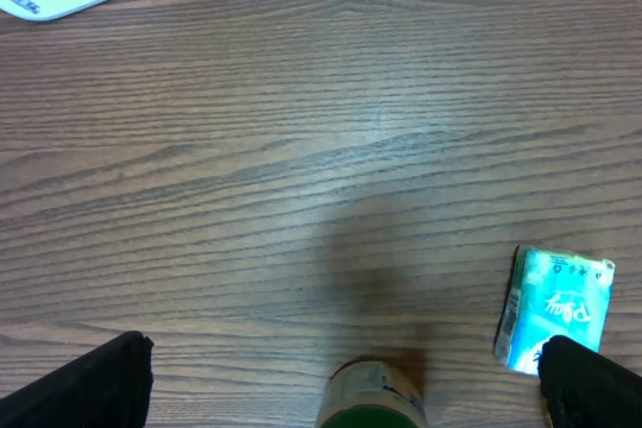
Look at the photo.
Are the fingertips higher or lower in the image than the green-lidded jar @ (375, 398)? Higher
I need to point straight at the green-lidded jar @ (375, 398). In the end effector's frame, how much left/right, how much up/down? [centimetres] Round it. 1 cm to the right / 10 cm down
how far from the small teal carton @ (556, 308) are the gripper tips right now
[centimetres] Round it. 17 cm
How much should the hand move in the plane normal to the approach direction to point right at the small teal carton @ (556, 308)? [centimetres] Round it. 12 cm to the right / 7 cm down
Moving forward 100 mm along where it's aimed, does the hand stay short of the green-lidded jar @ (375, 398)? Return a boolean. False
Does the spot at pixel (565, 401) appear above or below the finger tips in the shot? Below
